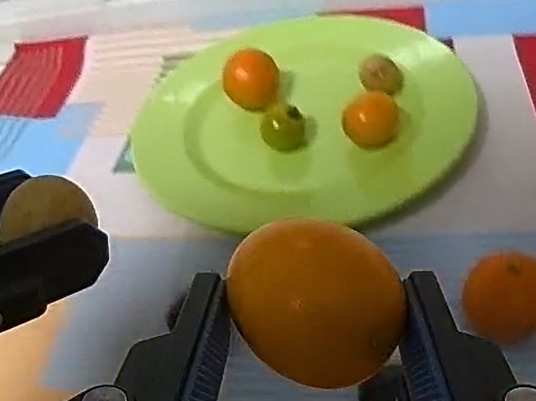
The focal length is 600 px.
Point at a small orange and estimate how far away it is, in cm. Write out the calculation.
Position in the image: (253, 80)
Edge pixels: (251, 49), (251, 111)
Size in the image = 111 - 49 = 62 px
Physical size: about 4.1 cm
Distance from the camera = focal length * physical size / size in the image = 600 * 4.1 / 62 = 39.7 cm
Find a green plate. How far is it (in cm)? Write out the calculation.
Position in the image: (198, 154)
Edge pixels: (130, 136), (476, 109)
Size in the image = sqrt((476 - 130)^2 + (136 - 109)^2) = 347 px
Physical size: about 21.7 cm
Distance from the camera = focal length * physical size / size in the image = 600 * 21.7 / 347 = 37.5 cm
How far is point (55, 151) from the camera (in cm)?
40.6
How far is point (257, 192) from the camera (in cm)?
33.8
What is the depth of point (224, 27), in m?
0.48
